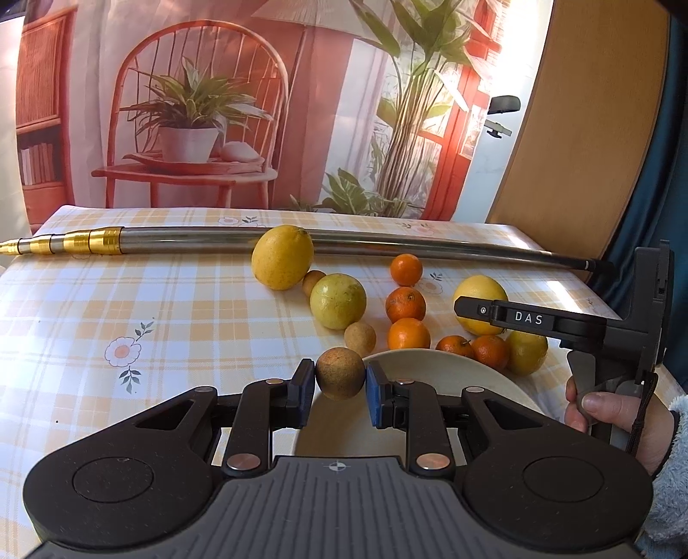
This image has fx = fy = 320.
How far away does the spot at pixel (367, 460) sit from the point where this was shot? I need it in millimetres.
61
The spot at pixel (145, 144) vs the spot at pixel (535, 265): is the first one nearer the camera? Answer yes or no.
No
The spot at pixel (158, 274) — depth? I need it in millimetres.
286
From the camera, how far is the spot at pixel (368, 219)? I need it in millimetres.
498
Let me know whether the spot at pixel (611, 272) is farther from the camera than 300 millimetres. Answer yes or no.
Yes
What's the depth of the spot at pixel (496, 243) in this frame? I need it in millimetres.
541
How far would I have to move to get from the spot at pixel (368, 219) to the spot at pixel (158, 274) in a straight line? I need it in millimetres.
324
